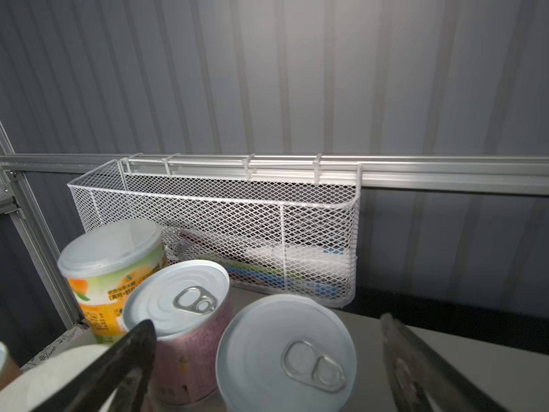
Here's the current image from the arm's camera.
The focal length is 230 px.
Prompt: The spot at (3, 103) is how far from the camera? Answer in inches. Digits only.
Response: 19.6

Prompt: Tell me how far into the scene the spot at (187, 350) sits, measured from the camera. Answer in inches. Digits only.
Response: 5.7

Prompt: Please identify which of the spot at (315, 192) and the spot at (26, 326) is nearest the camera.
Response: spot at (315, 192)

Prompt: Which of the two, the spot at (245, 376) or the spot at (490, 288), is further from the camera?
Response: spot at (490, 288)

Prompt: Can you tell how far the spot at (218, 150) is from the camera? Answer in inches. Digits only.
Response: 14.1

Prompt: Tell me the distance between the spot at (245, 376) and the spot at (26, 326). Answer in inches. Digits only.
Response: 34.4

